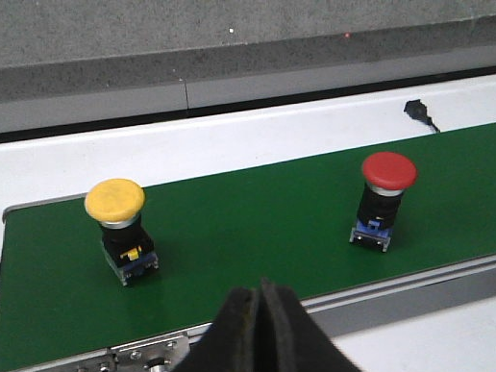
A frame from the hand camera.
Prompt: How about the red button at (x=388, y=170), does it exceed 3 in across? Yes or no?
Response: No.

